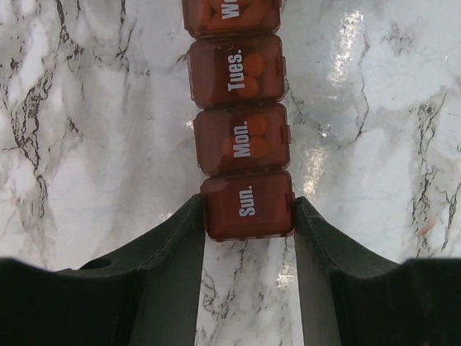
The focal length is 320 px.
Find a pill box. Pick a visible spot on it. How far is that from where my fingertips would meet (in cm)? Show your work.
Where the fingertips would meet: pixel (251, 203), depth ≈ 14.9 cm
Pill box: pixel (245, 206), depth ≈ 14.1 cm
Forward = object depth - fingertip depth = 14.1 - 14.9 = -0.8 cm
Right of the fingertips ≈ -0.2 cm
Down from the fingertips ≈ 0.0 cm
Distance = √(forward² + right² + down²) = √((-0.8)² + (-0.2)² + 0.0²) = 0.8 cm
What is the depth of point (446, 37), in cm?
17.0
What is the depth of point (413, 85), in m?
0.172
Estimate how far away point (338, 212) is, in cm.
17.8
